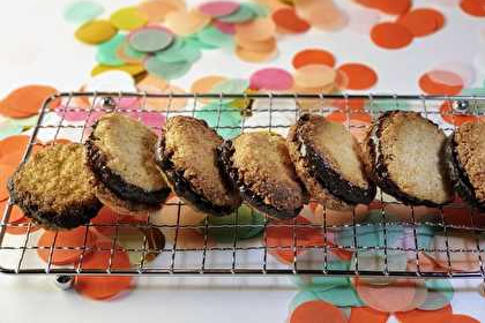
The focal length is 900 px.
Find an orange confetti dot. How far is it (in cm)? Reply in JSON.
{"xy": [67, 242], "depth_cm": 45.5}
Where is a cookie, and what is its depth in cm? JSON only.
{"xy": [125, 165], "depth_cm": 42.6}
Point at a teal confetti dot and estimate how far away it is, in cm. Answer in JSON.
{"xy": [236, 219], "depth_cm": 46.0}
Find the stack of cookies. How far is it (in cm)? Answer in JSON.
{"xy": [271, 171], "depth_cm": 42.6}
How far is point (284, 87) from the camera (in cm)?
55.4
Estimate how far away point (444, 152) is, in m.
0.446
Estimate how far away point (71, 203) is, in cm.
43.8
